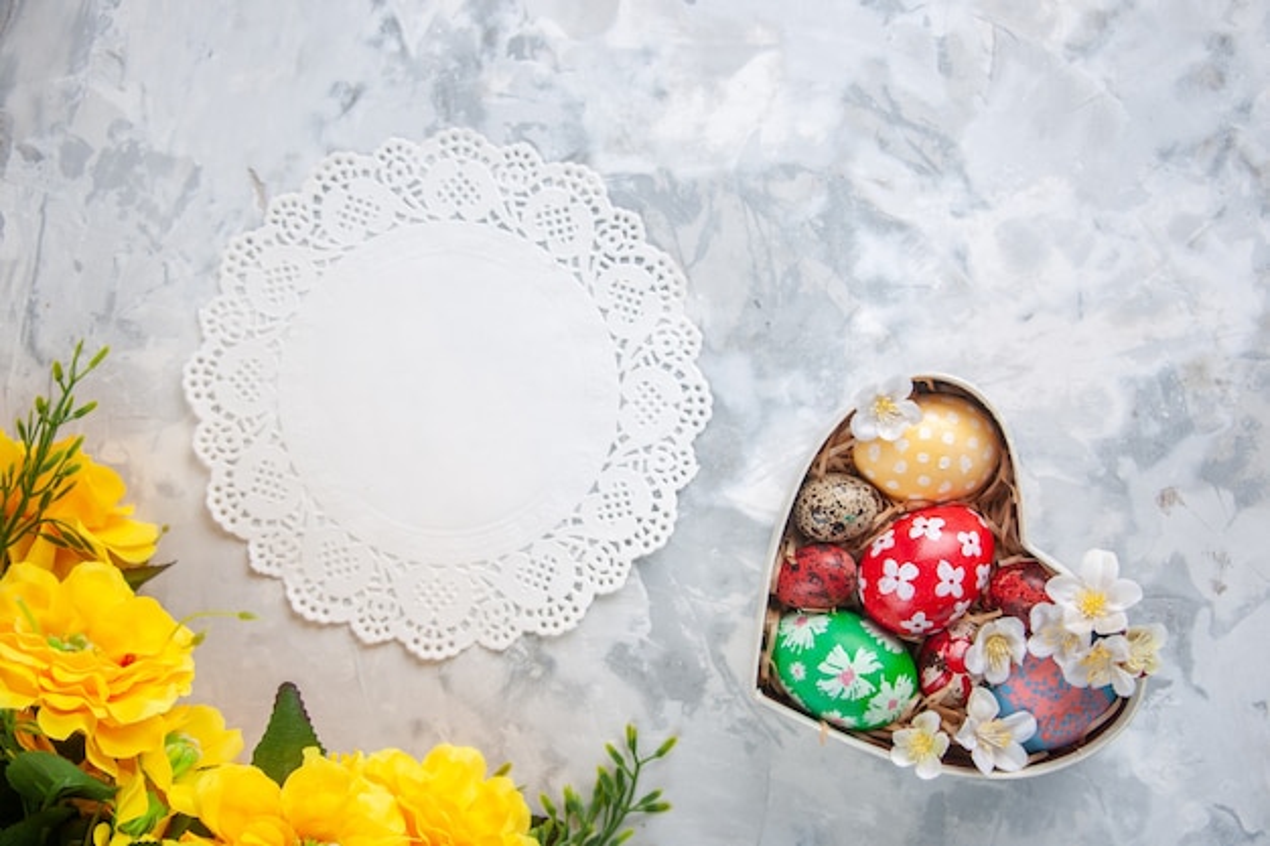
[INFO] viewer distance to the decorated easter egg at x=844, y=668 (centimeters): 71.3
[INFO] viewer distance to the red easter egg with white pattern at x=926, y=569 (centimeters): 70.4
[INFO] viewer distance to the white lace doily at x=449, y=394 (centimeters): 77.1
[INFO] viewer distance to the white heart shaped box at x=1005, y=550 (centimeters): 72.6
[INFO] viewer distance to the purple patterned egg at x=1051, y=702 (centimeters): 71.1
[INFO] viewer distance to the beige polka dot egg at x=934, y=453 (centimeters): 71.6
